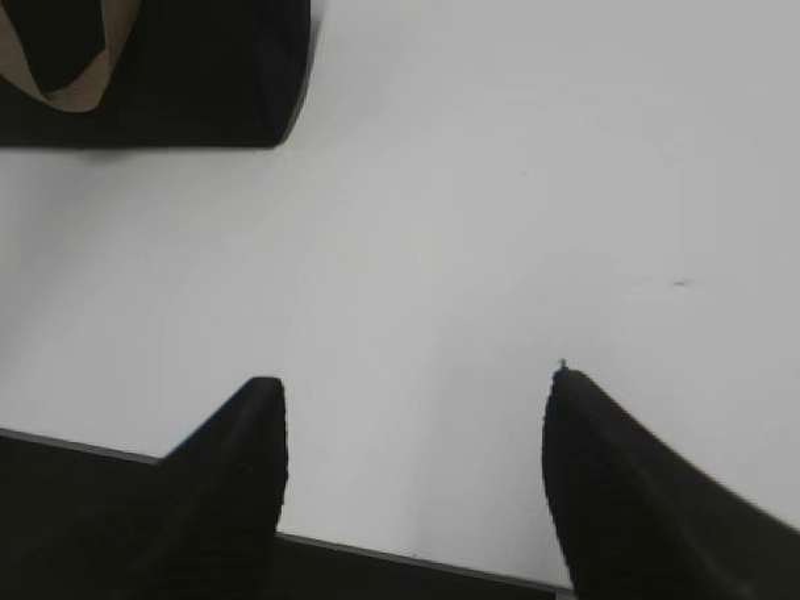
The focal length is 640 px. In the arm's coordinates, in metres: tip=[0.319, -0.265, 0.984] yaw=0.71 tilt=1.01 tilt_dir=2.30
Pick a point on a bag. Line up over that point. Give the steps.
Bag: pixel (83, 92)
Spot straight below the gripper: (425, 598)
Gap right in the picture ≈ -0.211 m
Gap up in the picture ≈ 0.290 m
Picture right, in the arm's axes = (cos(yaw), sin(yaw)) = (cos(0.71), sin(0.71)) = (0.758, 0.652)
Picture up, in the arm's axes = (-sin(yaw), cos(yaw)) = (-0.652, 0.758)
Move = gap right * picture right + gap up * picture up = -0.211 * (0.758, 0.652) + 0.290 * (-0.652, 0.758) = (-0.349, 0.082) m
Goal = tip + move = (0.319, -0.265) + (-0.349, 0.082) = (-0.030, -0.183) m
Length of the move = sqrt((-0.349)^2 + 0.082^2) = 0.359 m
Already lined up (within 0.02 m)? 0.359 >= 0.02, so no
